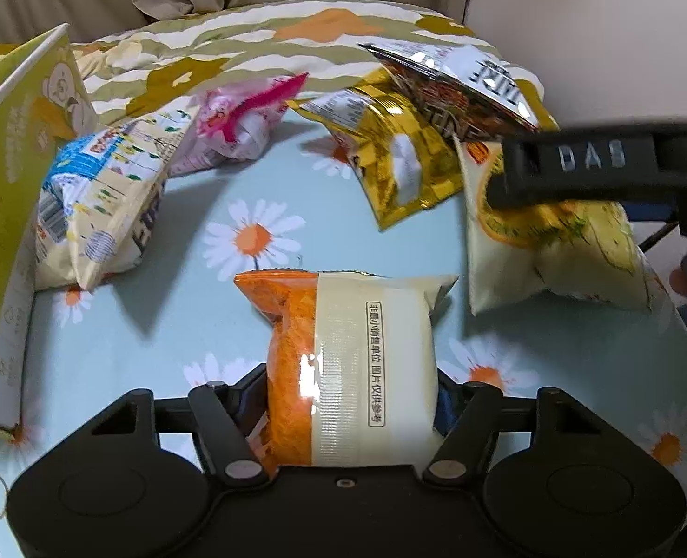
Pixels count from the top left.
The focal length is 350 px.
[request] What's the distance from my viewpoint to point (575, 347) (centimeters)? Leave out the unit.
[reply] 16.6
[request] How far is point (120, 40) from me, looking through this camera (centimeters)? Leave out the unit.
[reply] 80.5
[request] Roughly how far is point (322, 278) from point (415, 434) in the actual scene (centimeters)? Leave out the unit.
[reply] 6.5
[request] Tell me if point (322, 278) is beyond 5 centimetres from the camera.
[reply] yes
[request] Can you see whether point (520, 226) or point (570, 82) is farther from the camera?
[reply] point (570, 82)
